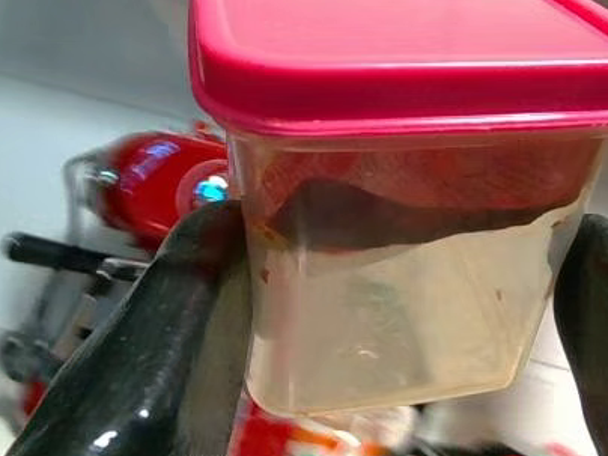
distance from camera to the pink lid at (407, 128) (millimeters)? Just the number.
66
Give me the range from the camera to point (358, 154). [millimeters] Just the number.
73
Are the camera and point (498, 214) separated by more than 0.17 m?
nope
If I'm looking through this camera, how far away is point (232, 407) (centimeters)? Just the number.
9.1
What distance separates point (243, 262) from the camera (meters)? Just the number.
0.093
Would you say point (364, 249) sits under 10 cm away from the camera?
yep
